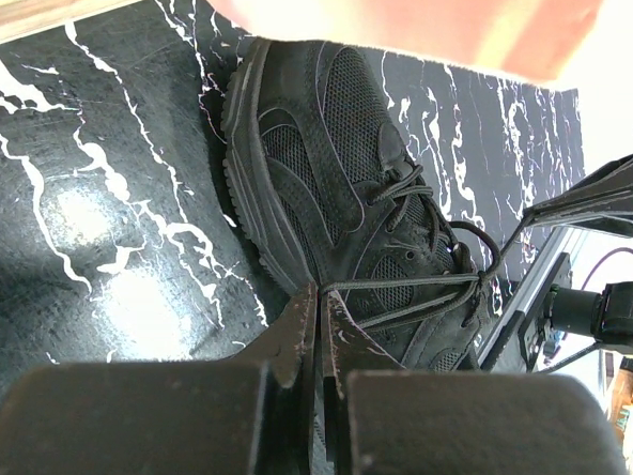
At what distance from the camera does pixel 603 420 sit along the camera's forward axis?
0.032 metres

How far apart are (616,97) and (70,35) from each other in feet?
2.552

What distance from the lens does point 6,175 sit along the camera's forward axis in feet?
0.533

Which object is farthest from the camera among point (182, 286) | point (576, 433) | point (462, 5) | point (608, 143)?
point (608, 143)

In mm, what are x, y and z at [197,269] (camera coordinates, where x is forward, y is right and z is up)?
(220, -63, -17)

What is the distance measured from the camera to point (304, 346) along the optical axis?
9.0 cm

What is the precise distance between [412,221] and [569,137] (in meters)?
0.573

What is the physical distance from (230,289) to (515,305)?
0.422 metres

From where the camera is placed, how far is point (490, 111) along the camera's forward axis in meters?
0.441

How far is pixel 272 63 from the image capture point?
0.190 m

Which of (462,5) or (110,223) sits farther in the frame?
(110,223)

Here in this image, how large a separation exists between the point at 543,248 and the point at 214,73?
537 millimetres

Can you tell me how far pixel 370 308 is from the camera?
0.199m

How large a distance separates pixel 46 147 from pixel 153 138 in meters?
0.045

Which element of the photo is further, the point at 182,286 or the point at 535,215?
the point at 535,215

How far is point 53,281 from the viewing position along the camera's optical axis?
0.575 feet

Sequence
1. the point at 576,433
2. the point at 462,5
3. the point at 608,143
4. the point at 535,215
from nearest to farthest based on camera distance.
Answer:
the point at 576,433 → the point at 462,5 → the point at 535,215 → the point at 608,143

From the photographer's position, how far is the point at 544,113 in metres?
0.553

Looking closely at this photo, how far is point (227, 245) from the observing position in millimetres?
231

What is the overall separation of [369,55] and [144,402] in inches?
12.19

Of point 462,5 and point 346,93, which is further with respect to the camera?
point 346,93

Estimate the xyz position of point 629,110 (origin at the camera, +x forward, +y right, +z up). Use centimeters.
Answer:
(66.1, 50.9, 20.6)

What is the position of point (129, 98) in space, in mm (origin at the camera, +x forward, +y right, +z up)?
(192, -85, 63)
